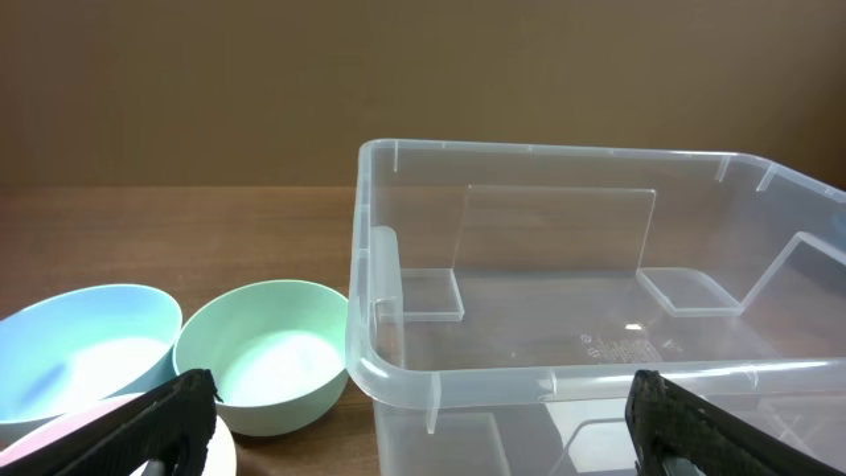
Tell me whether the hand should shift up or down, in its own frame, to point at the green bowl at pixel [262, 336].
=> Down.
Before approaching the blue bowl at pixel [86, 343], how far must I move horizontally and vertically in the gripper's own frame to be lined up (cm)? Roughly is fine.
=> Left: 25 cm, down: 14 cm.
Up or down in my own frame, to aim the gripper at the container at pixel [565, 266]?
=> Down.
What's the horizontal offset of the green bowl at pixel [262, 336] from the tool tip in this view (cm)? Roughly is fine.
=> Left: 13 cm.
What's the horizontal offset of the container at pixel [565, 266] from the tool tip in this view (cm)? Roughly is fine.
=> Right: 14 cm.
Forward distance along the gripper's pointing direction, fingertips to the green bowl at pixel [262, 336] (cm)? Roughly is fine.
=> 20 cm.
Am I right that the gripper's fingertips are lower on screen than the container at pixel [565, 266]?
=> Yes.
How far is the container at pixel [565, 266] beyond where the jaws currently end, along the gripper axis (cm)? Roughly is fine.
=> 31 cm.
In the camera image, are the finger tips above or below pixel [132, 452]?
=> Above.
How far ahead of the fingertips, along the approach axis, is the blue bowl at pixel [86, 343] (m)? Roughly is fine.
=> 0.18 m.
